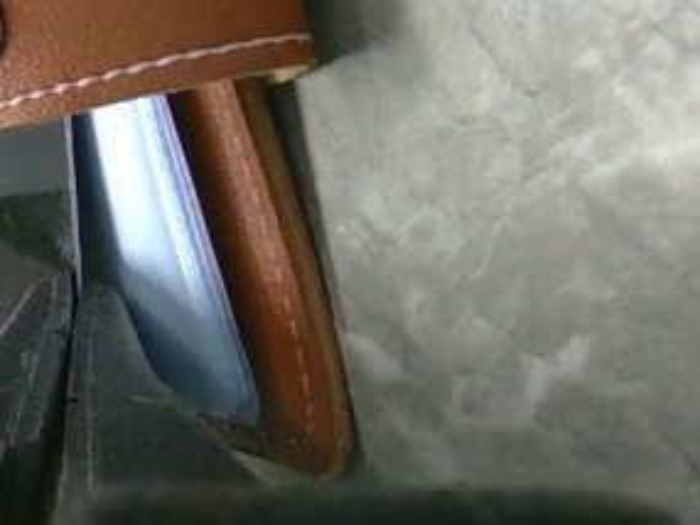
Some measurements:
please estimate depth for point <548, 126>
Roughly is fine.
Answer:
Roughly 8 cm from the viewpoint.
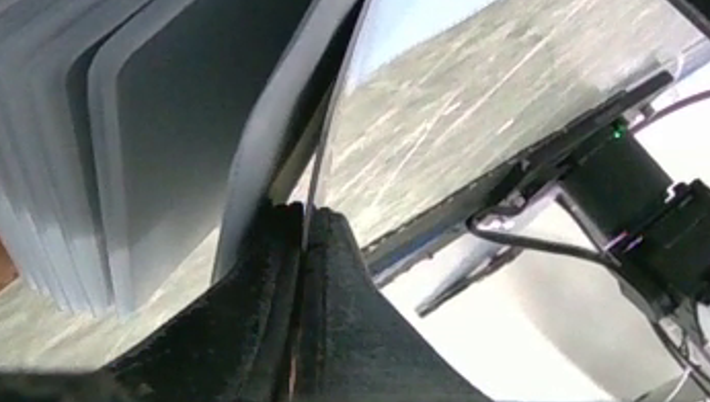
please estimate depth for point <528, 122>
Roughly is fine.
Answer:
Roughly 45 cm from the viewpoint.
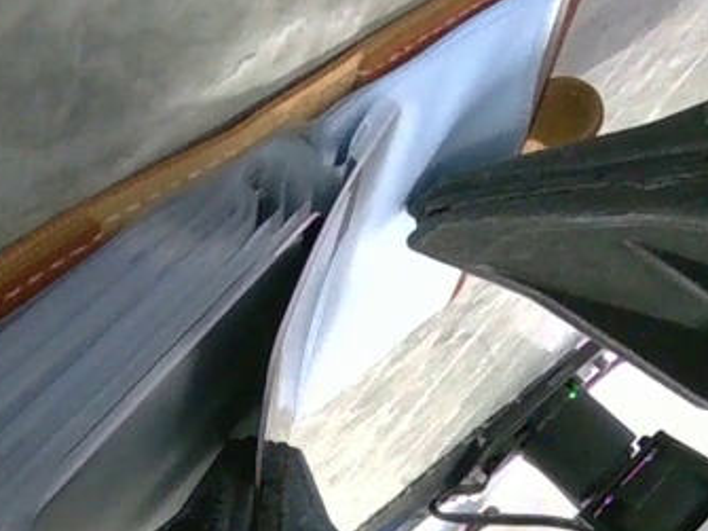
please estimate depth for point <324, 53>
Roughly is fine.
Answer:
Roughly 12 cm from the viewpoint.
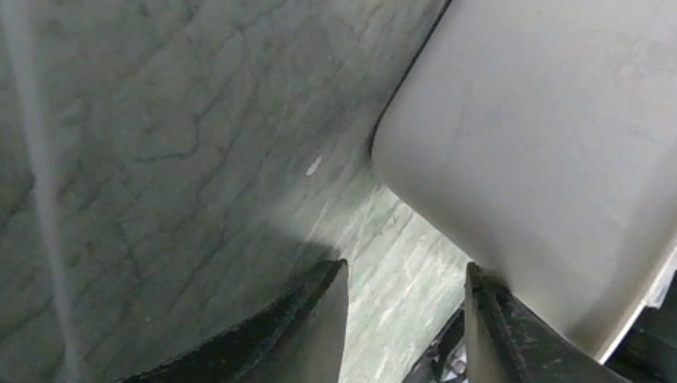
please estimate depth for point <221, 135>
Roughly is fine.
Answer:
Roughly 9 cm from the viewpoint.
